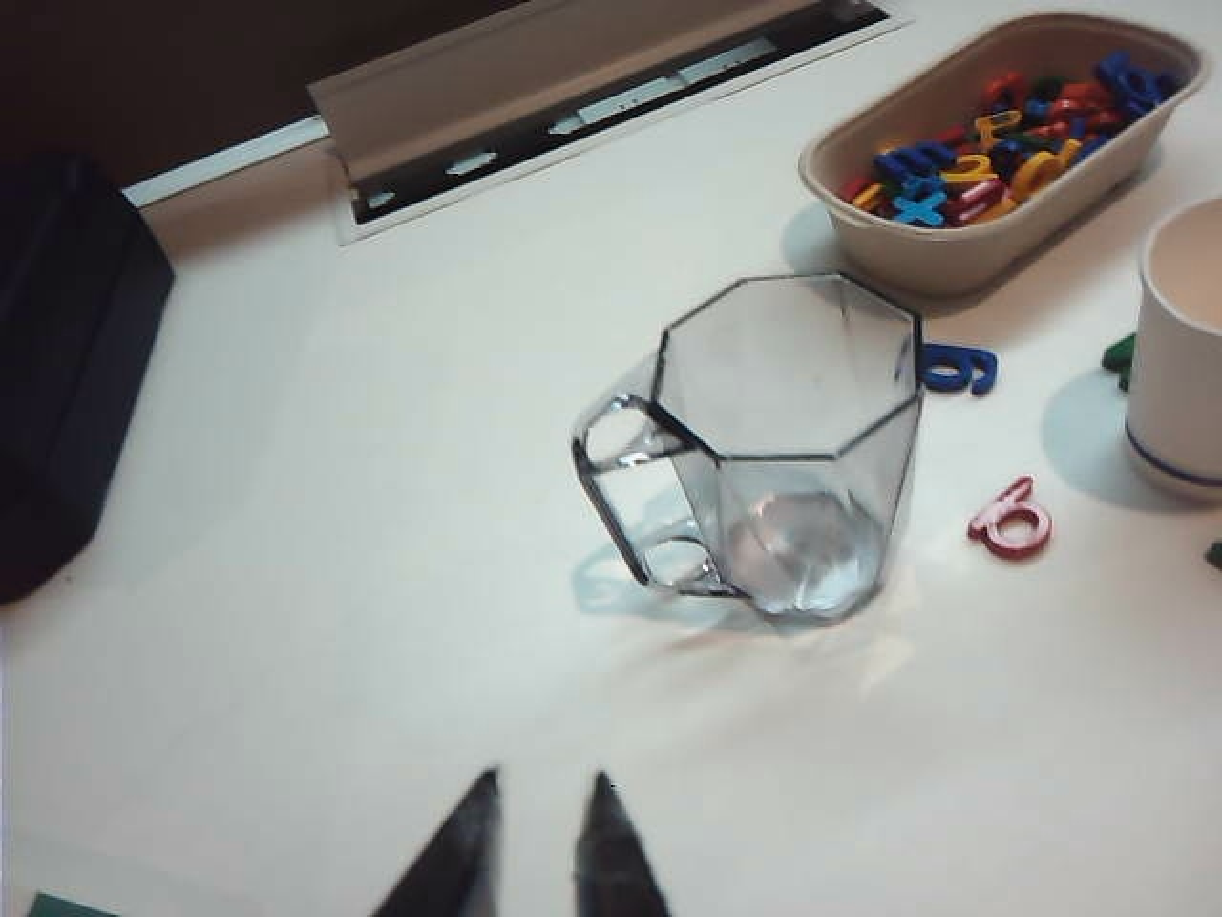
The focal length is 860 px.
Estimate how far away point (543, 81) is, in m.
0.61
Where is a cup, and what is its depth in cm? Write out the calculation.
Pixel: (770, 415)
Edges: (707, 595), (780, 277)
Apparent span = sqrt((780 - 707)^2 + (595 - 277)^2) = 326 px
Real span: about 11.1 cm
Depth = focal length * real span / apparent span = 860 * 11.1 / 326 = 29.3 cm
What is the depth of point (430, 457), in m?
0.40
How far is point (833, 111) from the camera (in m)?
0.52
